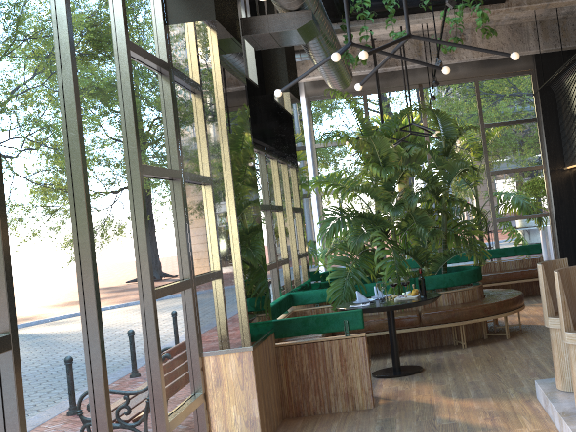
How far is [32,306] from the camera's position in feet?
13.6

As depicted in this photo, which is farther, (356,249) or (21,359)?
(356,249)

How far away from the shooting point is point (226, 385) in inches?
263

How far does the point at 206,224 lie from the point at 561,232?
8.99 metres

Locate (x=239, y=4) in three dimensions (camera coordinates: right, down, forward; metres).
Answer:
(-0.56, -2.44, 10.00)

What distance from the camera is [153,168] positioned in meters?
6.00

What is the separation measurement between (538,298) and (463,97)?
3637mm

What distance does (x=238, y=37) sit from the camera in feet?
24.8

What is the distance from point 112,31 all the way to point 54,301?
6.68 feet

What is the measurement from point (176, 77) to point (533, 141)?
912 centimetres

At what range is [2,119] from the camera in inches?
158

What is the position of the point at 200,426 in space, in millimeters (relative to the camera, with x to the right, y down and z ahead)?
(-625, 1548, 6633)

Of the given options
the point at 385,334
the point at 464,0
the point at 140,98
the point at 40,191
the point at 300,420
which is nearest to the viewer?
the point at 40,191

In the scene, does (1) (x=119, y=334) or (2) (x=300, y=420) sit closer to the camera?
(1) (x=119, y=334)

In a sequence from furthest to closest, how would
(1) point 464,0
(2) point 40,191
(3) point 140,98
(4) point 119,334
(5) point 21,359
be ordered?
(1) point 464,0, (3) point 140,98, (4) point 119,334, (2) point 40,191, (5) point 21,359

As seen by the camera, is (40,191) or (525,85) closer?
(40,191)

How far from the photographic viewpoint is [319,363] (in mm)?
7581

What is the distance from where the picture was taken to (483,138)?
14395mm

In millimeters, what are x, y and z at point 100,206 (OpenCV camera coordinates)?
(-1053, -61, 5103)

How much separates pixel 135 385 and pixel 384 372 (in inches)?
164

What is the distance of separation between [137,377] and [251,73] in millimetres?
5338

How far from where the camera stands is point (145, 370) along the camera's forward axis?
18.3 ft

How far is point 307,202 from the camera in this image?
11105 mm
